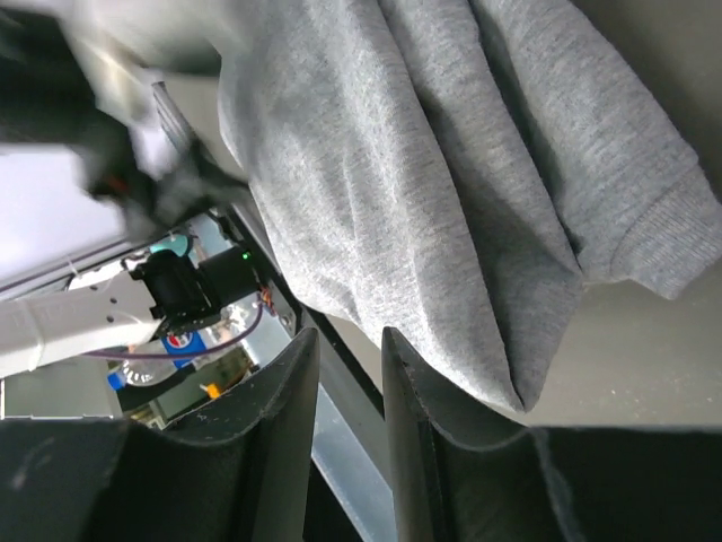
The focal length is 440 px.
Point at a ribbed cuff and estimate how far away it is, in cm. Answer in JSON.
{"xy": [666, 237], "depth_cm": 10.8}
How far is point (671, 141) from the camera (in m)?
0.11
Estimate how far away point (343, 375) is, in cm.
47.1
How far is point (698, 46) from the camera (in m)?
0.10
